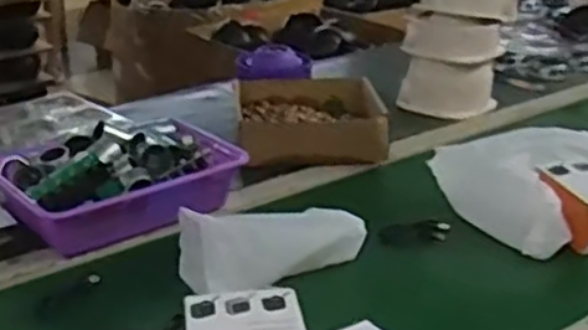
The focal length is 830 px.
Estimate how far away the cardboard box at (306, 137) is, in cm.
120.0
